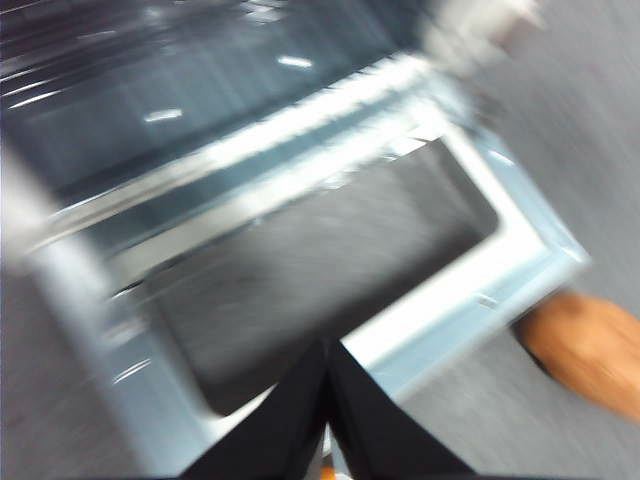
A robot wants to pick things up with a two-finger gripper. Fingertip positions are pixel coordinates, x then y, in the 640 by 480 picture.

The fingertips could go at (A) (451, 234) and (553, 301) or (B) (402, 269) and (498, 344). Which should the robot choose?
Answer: B

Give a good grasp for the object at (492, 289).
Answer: [[415, 255], [509, 336]]

